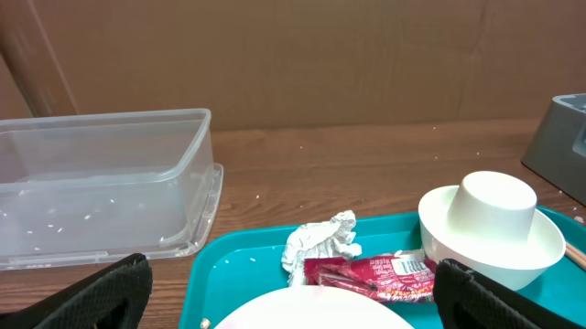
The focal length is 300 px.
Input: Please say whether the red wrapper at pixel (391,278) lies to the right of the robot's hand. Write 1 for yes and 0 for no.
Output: 1
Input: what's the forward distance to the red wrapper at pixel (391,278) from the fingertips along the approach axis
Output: 0.129 m more.
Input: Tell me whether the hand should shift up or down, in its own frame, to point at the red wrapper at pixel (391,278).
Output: The gripper should go down.
